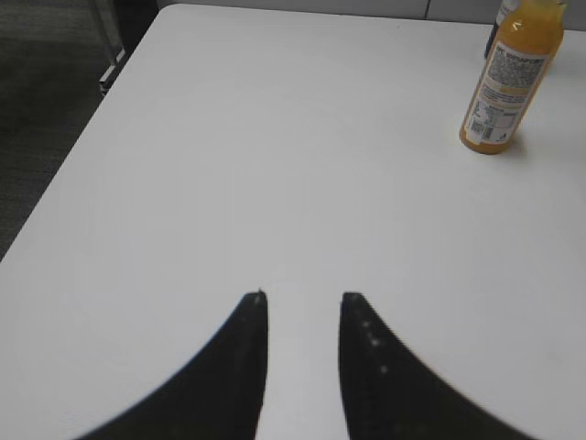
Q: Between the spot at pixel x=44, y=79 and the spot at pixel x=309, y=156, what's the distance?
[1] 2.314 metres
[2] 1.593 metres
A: 2
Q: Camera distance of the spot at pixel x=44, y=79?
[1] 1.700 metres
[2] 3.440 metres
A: 1
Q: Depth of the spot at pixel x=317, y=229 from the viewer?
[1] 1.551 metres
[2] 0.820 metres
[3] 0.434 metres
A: 3
